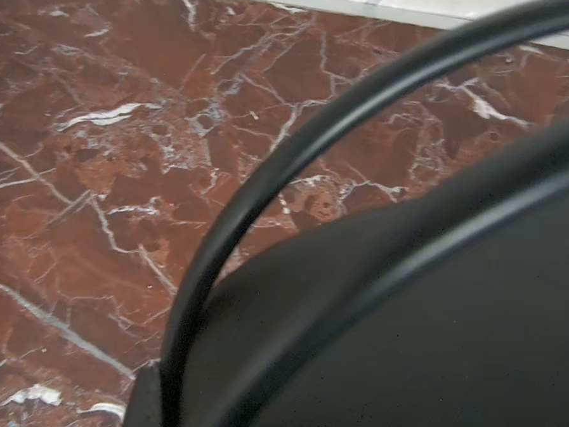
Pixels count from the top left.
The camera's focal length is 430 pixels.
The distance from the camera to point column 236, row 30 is 0.528 m.
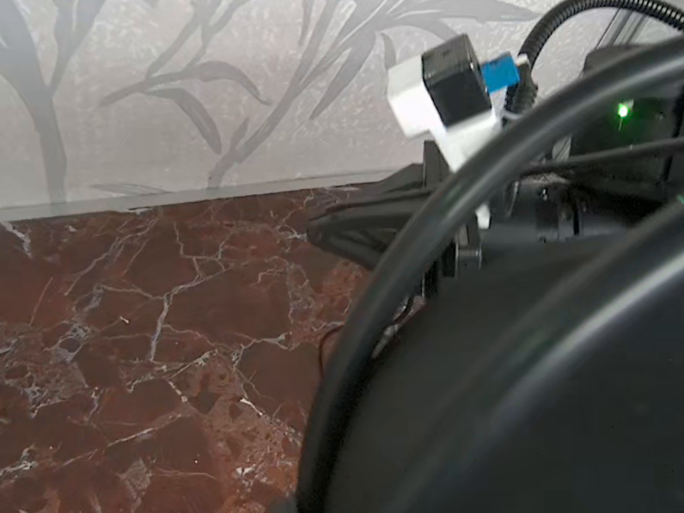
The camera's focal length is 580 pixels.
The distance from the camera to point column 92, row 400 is 0.582 m.
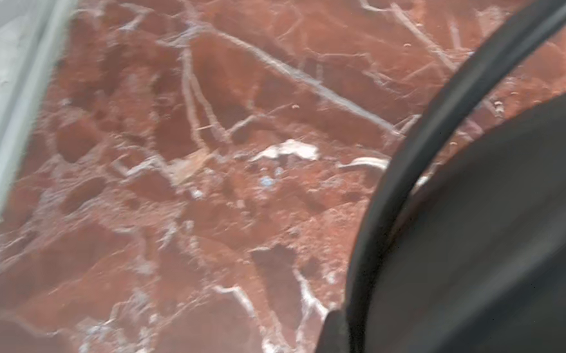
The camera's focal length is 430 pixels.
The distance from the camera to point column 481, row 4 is 0.379 m.
